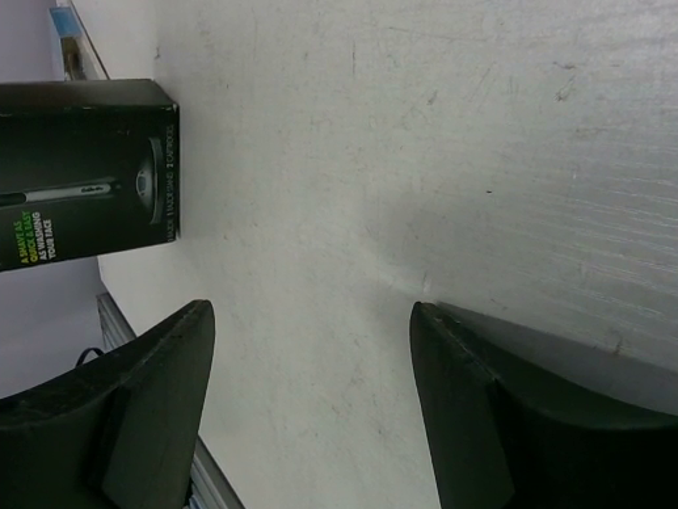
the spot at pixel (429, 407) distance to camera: 0.128 m
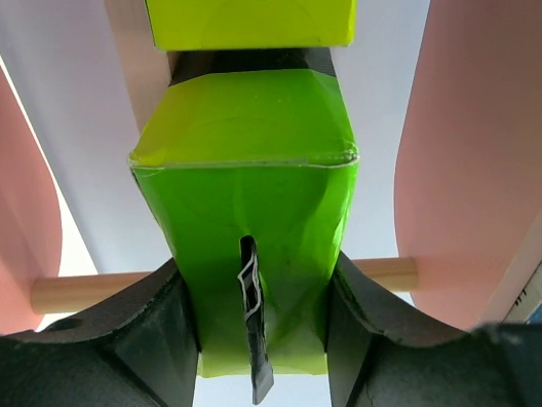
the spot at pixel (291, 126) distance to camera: 0.091 m
